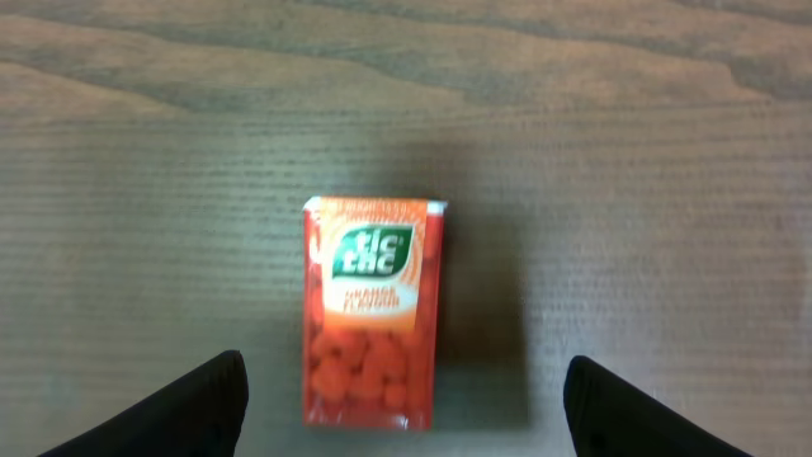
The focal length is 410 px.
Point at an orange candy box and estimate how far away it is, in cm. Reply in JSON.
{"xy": [372, 311], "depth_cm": 11.1}
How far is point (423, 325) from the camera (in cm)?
11.1
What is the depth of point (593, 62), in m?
0.120
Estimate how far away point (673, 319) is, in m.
0.122
